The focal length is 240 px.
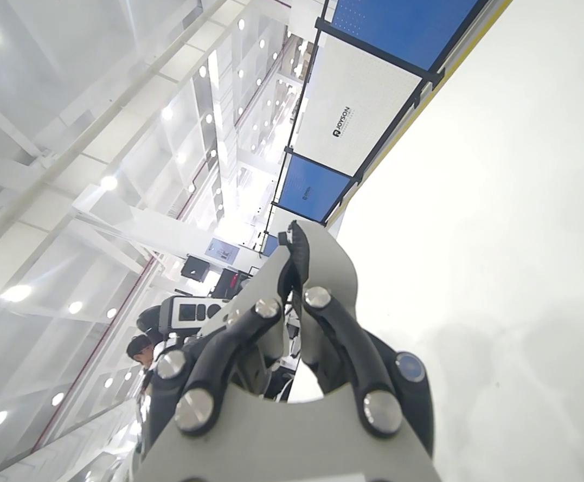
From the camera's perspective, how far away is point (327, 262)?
10.5 cm

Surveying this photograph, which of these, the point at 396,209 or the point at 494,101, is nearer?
the point at 494,101

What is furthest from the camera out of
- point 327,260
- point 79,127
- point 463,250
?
point 79,127

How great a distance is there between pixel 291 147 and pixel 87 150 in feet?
9.424

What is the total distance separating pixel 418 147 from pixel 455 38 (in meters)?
1.920

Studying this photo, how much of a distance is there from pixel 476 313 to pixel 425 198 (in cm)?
17.8

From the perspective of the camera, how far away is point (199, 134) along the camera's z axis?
5040 millimetres

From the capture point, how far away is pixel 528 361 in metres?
0.133

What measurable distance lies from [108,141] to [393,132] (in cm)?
370.7

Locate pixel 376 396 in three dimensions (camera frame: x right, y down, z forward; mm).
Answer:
(21, 39, 60)

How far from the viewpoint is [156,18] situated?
385.6cm

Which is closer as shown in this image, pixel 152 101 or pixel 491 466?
pixel 491 466

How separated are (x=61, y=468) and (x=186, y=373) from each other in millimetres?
7117

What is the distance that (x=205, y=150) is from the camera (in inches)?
212.11

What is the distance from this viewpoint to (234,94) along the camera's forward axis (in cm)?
532.3

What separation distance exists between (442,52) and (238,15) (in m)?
4.388

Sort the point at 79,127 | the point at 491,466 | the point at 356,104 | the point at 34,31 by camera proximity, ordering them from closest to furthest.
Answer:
the point at 491,466 → the point at 356,104 → the point at 34,31 → the point at 79,127

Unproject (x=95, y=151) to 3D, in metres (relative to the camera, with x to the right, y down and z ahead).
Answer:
(-2.628, -1.209, 3.406)

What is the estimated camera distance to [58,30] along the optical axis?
290.9 centimetres

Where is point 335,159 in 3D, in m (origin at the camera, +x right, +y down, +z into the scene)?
(0.470, -0.858, 2.518)

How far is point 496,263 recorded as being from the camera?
0.576 ft

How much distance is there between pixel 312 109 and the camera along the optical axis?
2.165 m

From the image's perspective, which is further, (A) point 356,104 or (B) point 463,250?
(A) point 356,104
